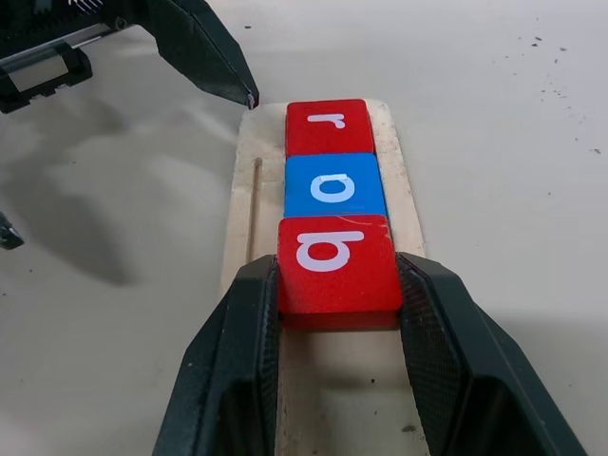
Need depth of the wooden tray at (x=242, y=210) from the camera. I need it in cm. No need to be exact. 13 centimeters.
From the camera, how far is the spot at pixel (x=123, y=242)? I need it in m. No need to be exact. 0.13 meters.
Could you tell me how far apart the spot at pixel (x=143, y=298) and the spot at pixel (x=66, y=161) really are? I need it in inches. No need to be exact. 3 inches.
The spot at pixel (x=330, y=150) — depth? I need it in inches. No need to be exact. 5 inches.
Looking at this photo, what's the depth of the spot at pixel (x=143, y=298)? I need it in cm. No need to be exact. 12 centimeters.
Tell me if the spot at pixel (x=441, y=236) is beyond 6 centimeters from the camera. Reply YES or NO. YES.
